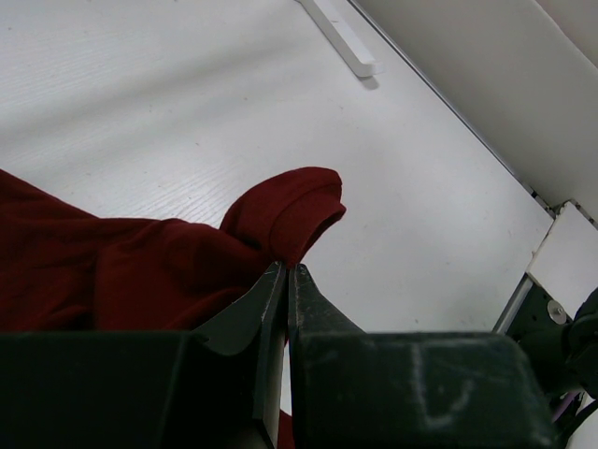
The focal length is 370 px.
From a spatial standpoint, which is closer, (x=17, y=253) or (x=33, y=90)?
(x=17, y=253)

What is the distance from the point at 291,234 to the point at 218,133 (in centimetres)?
25.8

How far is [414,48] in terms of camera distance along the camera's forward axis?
59.1 centimetres

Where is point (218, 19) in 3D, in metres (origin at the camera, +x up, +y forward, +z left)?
(0.257, 0.442, 0.102)

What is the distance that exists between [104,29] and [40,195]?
8.06 inches

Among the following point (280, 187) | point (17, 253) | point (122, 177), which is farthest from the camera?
point (122, 177)

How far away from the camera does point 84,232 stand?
267 mm

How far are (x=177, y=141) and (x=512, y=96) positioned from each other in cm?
48.2

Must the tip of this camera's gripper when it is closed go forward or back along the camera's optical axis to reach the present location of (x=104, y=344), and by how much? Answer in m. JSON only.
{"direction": "back", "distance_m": 0.117}

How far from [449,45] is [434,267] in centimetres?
36.4

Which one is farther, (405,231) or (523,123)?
(523,123)

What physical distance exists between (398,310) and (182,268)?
0.726ft

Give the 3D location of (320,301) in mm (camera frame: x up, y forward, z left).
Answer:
(-20, 100, -5)

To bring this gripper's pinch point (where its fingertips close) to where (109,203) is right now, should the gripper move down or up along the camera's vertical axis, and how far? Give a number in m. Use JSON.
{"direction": "up", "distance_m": 0.038}

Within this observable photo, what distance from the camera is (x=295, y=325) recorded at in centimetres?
8.3

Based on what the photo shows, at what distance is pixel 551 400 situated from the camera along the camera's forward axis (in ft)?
1.233

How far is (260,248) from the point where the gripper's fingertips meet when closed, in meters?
0.020

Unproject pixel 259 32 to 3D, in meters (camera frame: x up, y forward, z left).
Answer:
(0.250, 0.460, 0.054)

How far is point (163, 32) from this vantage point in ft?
1.319

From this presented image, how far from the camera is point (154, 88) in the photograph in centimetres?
36.7

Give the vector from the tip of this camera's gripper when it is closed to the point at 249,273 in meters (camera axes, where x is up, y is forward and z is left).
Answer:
(-0.005, 0.029, 0.019)

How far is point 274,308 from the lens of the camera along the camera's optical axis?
0.098 meters

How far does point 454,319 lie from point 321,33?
411 millimetres

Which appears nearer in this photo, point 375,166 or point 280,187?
point 280,187

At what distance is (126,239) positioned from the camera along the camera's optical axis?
275mm

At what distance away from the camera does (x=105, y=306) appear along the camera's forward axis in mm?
245

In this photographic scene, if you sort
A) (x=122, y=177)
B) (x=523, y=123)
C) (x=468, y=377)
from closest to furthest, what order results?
(x=468, y=377)
(x=122, y=177)
(x=523, y=123)
